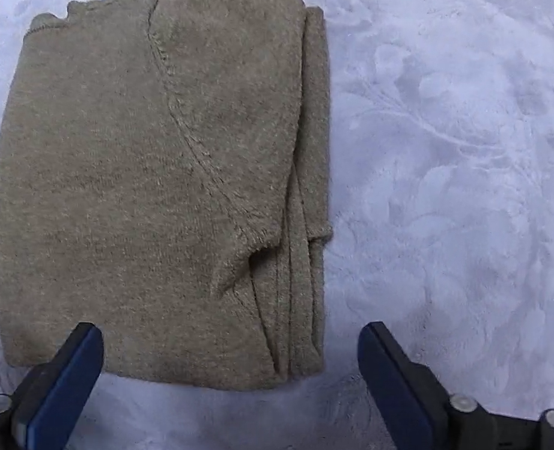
Check if point (0, 119) is closer to camera than point (487, 113). Return a boolean. false
How far back from the lens is point (115, 182)? 7.6 inches
I'd like to know which is nearer the camera: point (374, 172) or point (193, 100). point (193, 100)
What's the distance to point (231, 417) from the camera position? 8.2 inches
What's the straight distance from point (175, 213) over to point (231, 417)? 5.1 inches
In this image, is point (175, 213) over 10 inches away from the camera? Return a boolean. false
Distance between point (0, 119) and point (374, 172) please 13.2 inches
